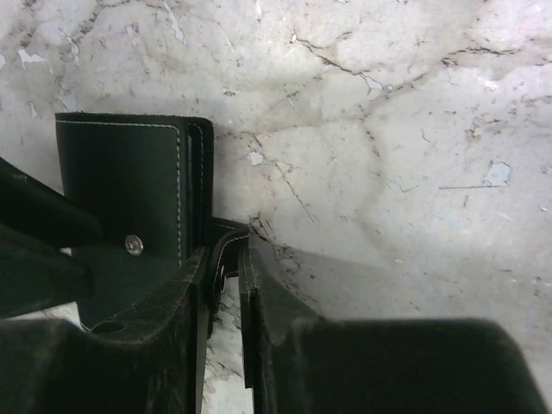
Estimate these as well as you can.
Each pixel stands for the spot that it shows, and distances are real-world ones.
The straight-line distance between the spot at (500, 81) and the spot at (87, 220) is 15 centimetres.
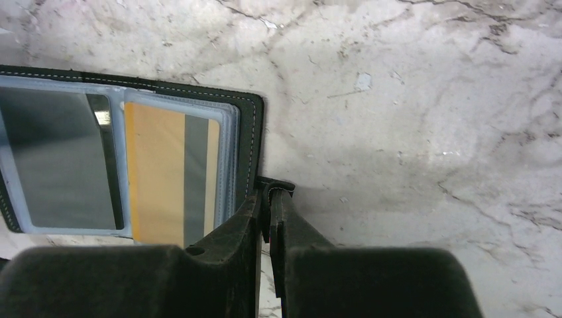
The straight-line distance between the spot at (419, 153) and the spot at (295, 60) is 7 centimetres.
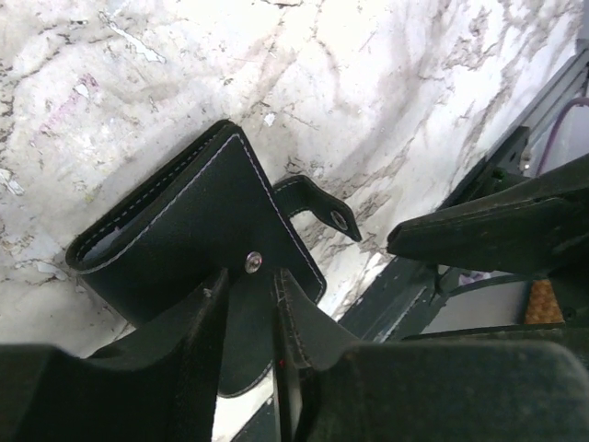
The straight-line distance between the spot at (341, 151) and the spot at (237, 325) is 11 centimetres.
